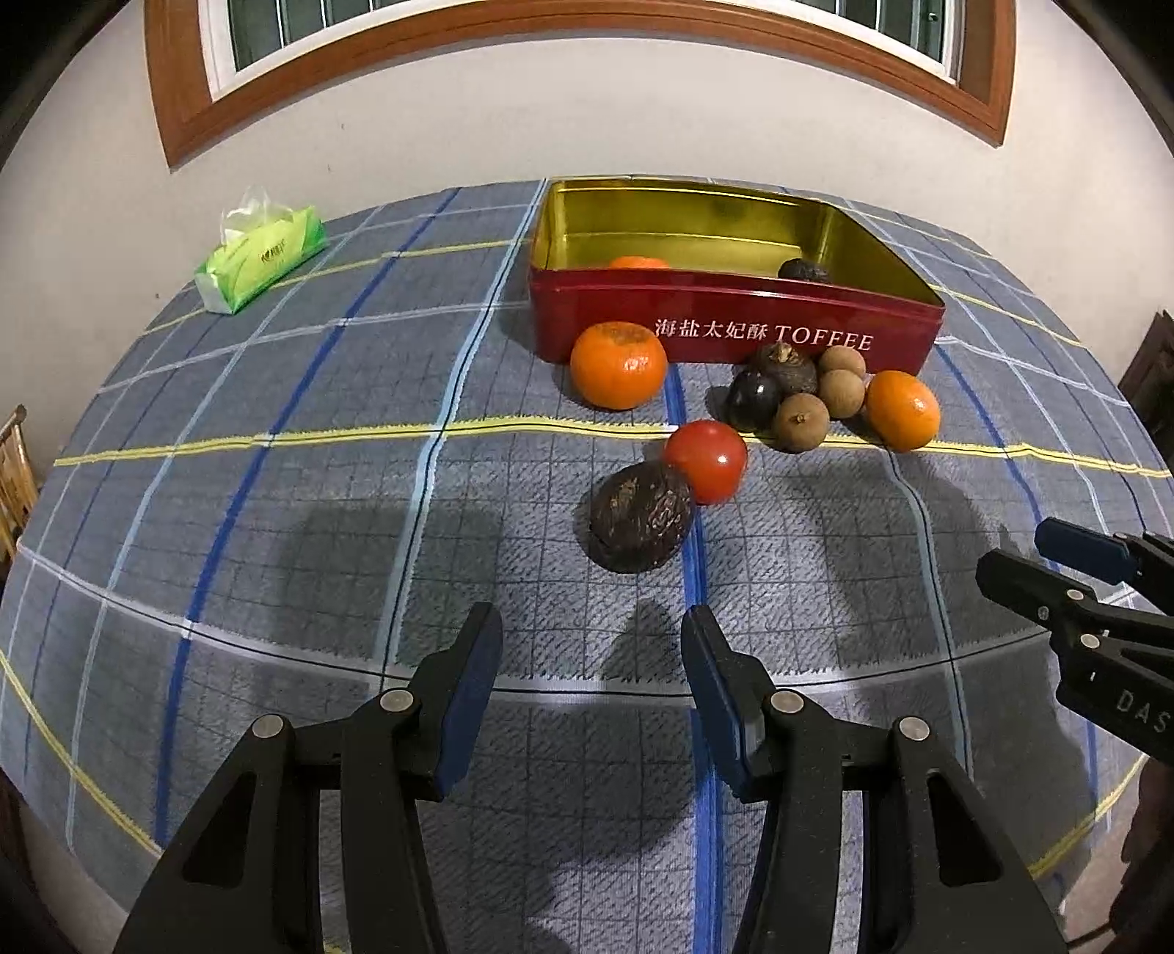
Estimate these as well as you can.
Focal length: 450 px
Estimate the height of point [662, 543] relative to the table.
1.7 centimeters
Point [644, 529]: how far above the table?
2.1 centimeters
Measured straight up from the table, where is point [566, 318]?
2.6 centimeters
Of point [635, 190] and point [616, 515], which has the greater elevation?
point [635, 190]
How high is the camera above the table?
13.8 centimeters
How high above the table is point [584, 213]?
2.2 centimeters
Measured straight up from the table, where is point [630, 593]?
0.0 centimeters
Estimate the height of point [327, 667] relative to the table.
0.0 centimeters
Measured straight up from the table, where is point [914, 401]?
2.7 centimeters
